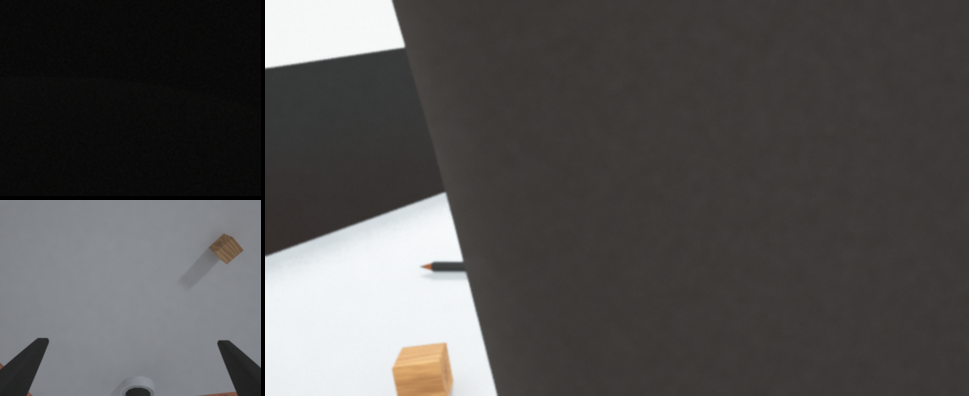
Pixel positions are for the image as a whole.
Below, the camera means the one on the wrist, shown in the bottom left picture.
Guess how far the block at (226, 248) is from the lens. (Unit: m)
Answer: 0.223
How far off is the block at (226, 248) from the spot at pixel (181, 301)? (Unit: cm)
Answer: 11.2
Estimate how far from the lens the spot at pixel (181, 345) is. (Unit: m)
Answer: 0.360
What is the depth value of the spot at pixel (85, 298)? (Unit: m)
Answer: 0.296
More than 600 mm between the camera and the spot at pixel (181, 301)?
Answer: No.
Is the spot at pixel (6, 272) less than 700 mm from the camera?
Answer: Yes.
